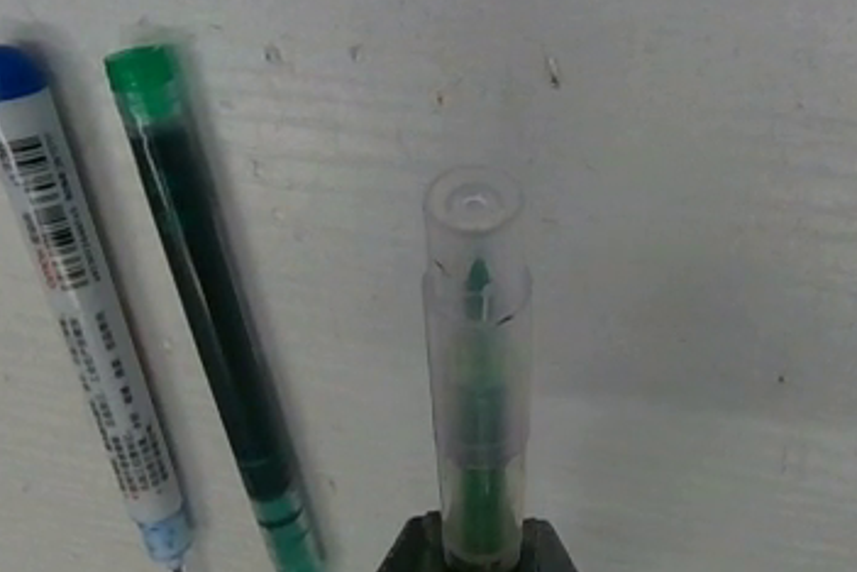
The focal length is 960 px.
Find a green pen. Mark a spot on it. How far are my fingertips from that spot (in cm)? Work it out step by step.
Where the fingertips would meet: at (481, 473), depth ≈ 14.9 cm
Green pen: at (142, 74), depth ≈ 14.6 cm
Ahead = object depth - fingertip depth = 14.6 - 14.9 = -0.3 cm
Right of the fingertips ≈ -5.2 cm
Down from the fingertips ≈ -6.1 cm
Total distance = √(ahead² + right² + down²) = √((-0.3)² + (-5.2)² + (-6.1)²) = 8.0 cm
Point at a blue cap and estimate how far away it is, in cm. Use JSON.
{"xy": [8, 74], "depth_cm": 14.8}
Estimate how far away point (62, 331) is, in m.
0.169
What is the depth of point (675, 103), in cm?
14.2
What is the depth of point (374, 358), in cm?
17.5
